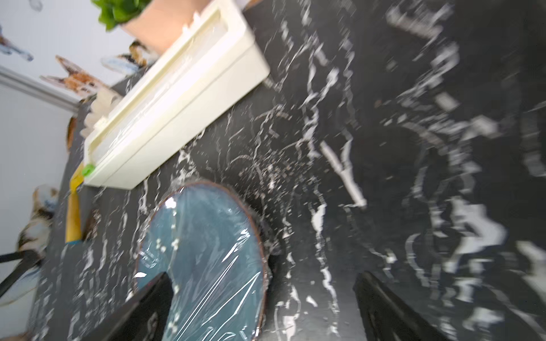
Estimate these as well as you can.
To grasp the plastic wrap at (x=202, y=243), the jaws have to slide left.
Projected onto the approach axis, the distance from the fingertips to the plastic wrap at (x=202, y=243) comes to 0.13 m.
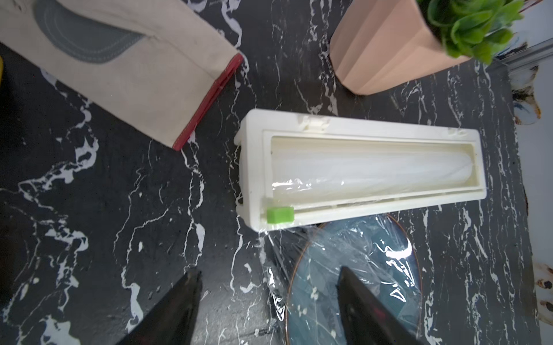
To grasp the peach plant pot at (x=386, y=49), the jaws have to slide right.
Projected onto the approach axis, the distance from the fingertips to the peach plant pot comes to 0.17 m.
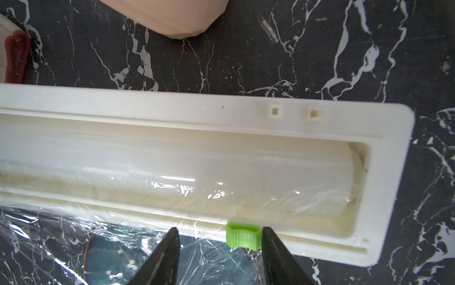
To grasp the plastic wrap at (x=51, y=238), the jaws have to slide left.
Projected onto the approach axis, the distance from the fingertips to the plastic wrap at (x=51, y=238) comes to 0.08 m.
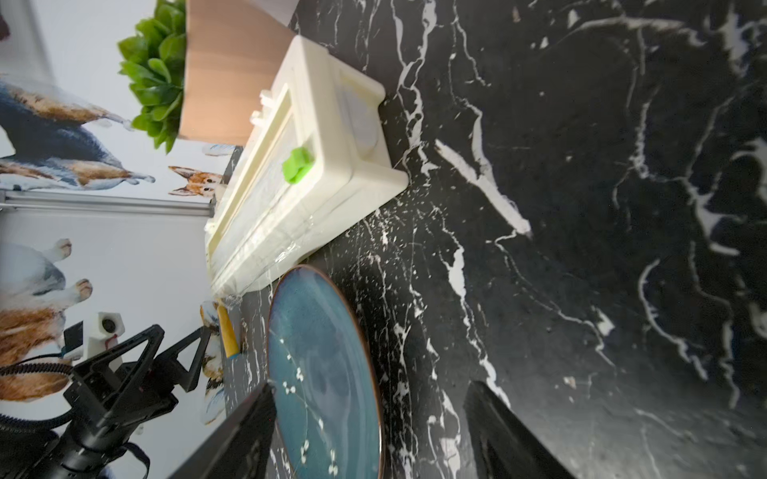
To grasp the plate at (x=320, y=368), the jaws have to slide left.
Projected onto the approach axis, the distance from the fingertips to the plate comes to 0.13 m.
